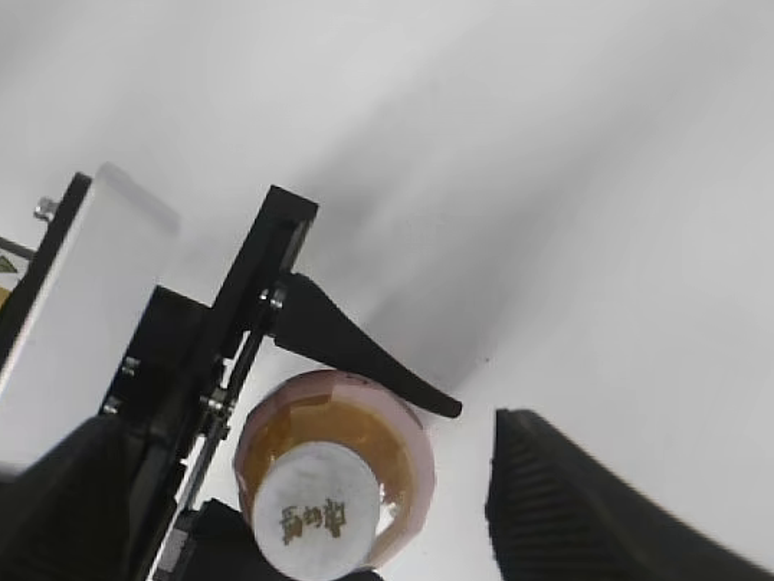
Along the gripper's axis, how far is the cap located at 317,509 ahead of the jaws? 3.0 centimeters.
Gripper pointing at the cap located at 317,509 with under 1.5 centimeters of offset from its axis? No.
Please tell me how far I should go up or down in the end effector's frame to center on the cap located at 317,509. 3.4 centimeters down.
